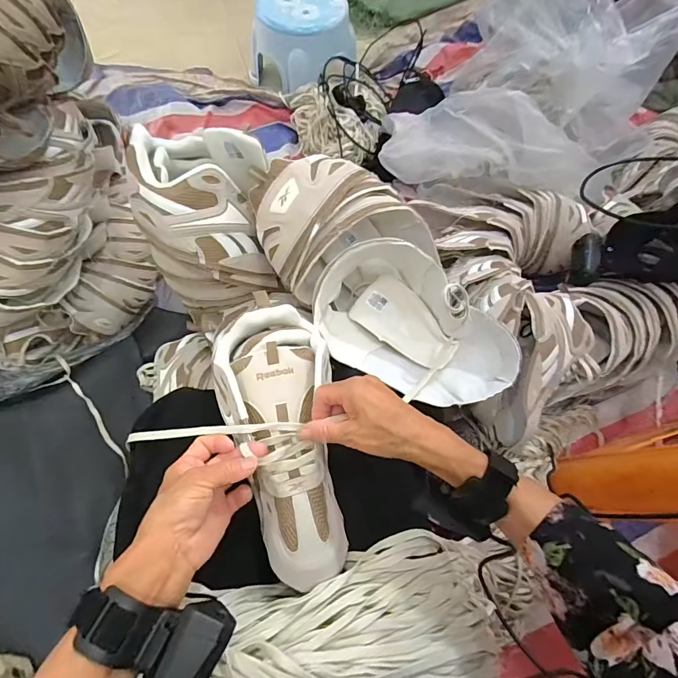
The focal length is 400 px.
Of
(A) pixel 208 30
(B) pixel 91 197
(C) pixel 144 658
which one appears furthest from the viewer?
(A) pixel 208 30

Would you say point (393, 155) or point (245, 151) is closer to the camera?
point (245, 151)

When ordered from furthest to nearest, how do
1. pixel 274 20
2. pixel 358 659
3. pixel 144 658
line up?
1. pixel 274 20
2. pixel 358 659
3. pixel 144 658

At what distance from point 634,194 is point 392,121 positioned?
21.99 inches

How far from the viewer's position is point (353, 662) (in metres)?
0.327

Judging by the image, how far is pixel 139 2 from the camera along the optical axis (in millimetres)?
1263

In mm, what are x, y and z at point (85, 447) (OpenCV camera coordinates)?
(-422, 180, 669)

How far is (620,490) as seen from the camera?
512mm

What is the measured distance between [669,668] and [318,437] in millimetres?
260

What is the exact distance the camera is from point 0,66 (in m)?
0.452

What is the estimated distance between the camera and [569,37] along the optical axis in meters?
0.752

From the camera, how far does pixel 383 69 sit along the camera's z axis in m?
1.074

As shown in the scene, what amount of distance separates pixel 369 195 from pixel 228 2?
125.2 centimetres

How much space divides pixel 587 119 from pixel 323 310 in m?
0.745

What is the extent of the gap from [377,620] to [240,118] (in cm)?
113.2

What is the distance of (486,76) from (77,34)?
2.521 feet

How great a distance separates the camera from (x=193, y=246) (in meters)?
0.478

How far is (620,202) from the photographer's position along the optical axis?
2.513 feet

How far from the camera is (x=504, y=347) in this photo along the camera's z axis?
47.8cm

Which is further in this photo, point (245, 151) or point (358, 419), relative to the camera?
point (245, 151)

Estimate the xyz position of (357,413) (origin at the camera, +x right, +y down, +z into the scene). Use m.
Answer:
(0.016, 0.063, 0.342)

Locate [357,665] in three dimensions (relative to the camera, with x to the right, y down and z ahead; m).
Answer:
(0.015, 0.265, 0.325)

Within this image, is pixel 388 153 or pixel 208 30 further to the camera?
pixel 208 30
